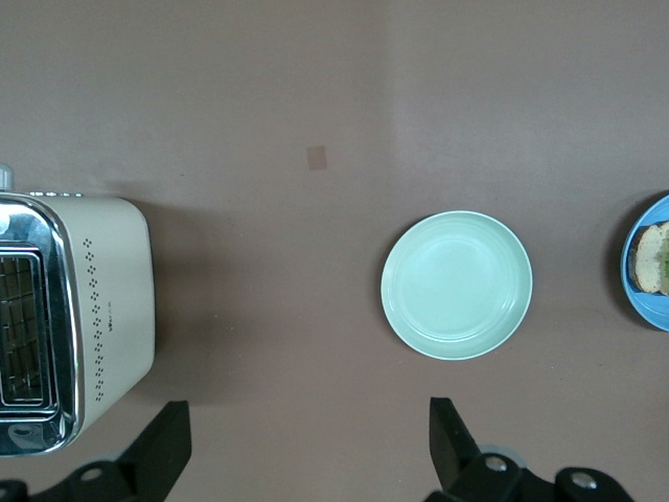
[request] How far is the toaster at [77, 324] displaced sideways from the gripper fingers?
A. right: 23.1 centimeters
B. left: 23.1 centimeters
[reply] B. left: 23.1 centimeters
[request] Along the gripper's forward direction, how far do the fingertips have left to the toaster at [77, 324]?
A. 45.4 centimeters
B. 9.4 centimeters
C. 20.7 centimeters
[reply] C. 20.7 centimeters
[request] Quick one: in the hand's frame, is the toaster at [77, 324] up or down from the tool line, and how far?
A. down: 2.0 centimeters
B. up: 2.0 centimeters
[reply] A. down: 2.0 centimeters
